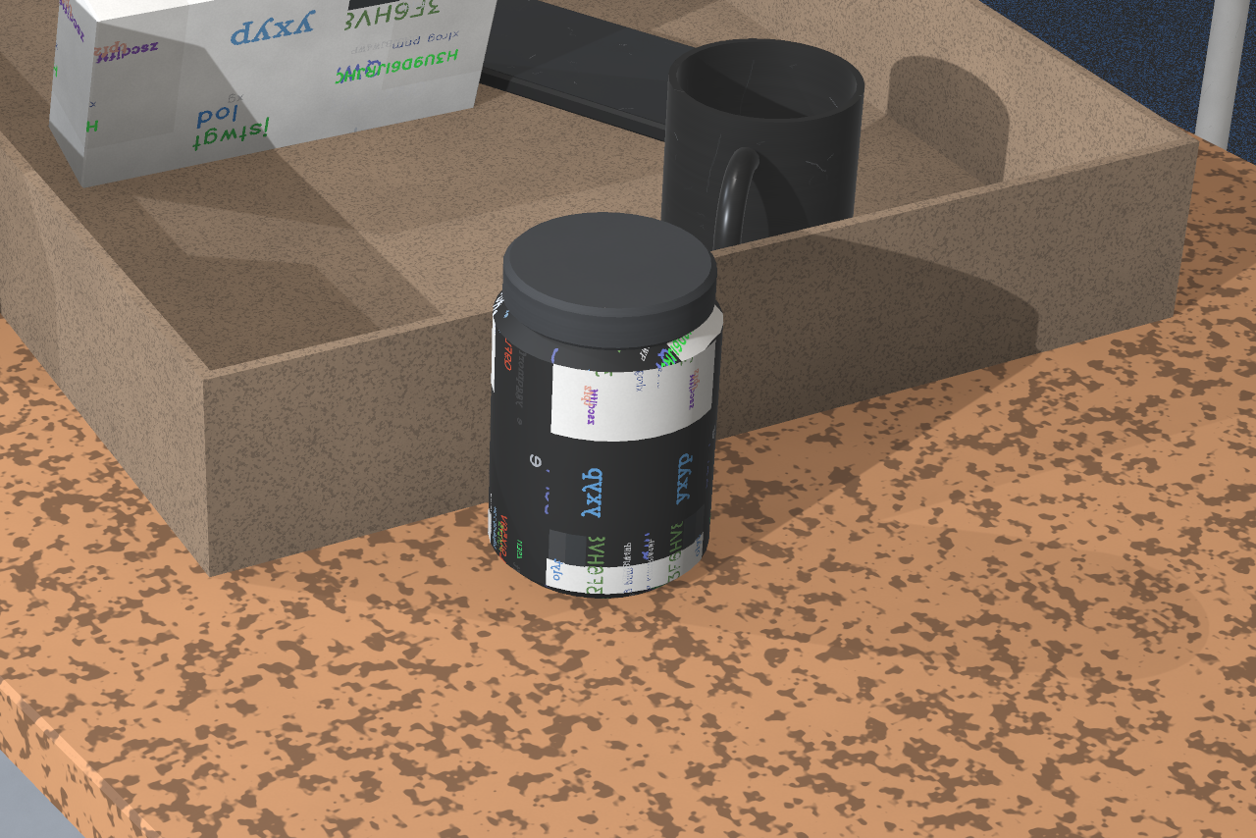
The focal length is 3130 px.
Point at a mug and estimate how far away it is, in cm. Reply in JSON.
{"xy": [758, 158], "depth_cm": 114.6}
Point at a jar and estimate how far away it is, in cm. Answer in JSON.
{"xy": [603, 404], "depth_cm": 97.8}
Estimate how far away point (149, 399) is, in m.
1.037
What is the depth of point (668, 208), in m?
1.184
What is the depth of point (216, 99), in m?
1.249
